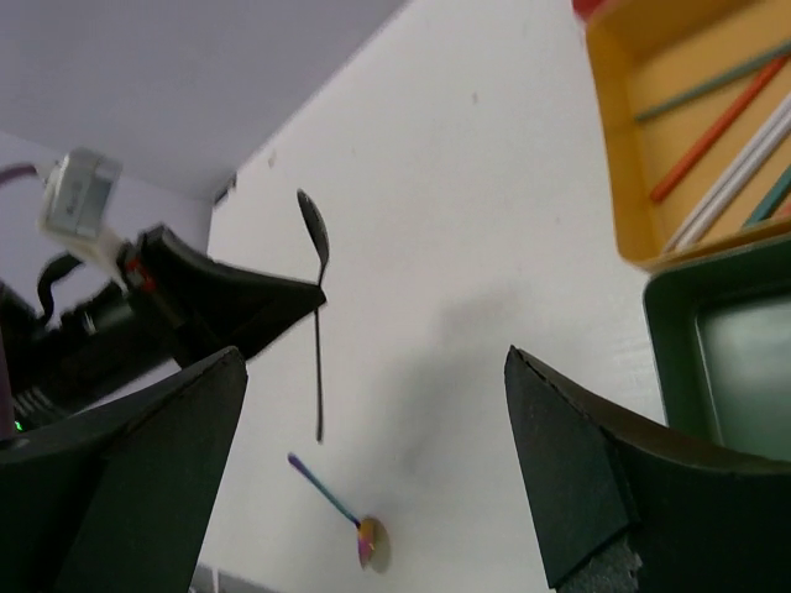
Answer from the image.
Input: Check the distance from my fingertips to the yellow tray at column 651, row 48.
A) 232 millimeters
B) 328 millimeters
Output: B
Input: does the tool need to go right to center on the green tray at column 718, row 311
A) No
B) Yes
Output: B
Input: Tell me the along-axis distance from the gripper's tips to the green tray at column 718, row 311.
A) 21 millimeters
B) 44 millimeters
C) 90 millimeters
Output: C
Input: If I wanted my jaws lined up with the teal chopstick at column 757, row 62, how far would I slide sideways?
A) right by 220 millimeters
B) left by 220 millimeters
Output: A
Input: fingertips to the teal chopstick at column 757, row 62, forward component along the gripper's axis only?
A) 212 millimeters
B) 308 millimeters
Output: A
